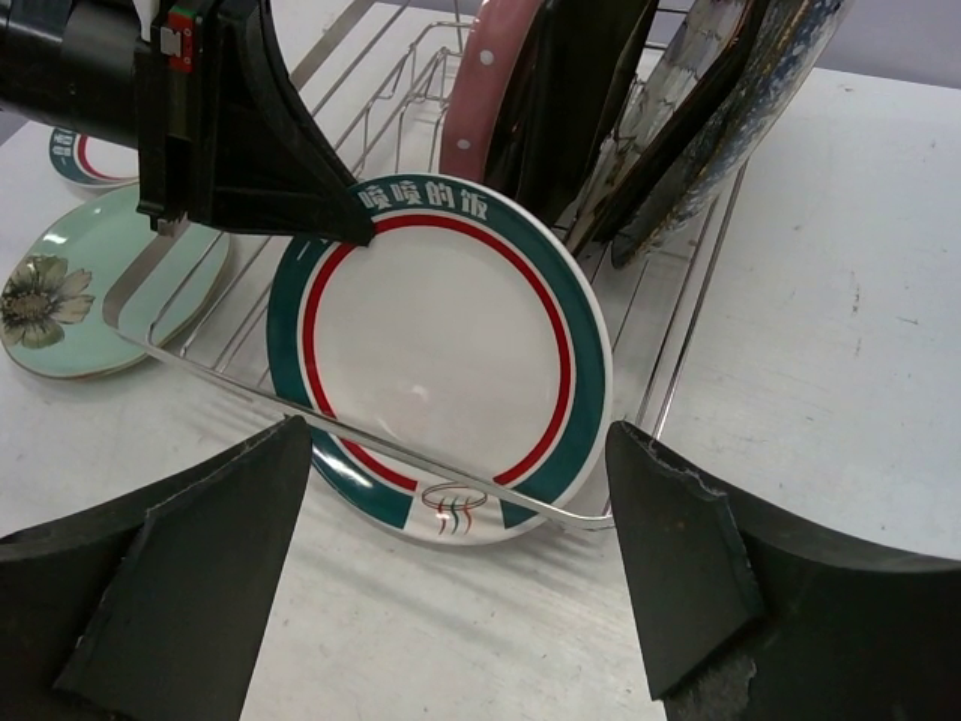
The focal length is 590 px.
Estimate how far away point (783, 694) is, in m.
0.068
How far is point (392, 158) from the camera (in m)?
0.518
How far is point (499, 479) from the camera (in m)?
0.318
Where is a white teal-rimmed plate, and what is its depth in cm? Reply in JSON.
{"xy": [452, 337], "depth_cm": 32.3}
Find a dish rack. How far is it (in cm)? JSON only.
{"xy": [652, 299], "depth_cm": 40.9}
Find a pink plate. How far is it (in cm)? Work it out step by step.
Position in the image: (502, 23)
Edge pixels: (457, 75), (505, 91)
Apparent size = √((505 − 457)² + (91 − 75)²) = 51 px
Actual size ≈ 2.7 cm
Distance from the camera = focal length × actual size ÷ apparent size = 590 × 2.7 ÷ 51 = 31.2 cm
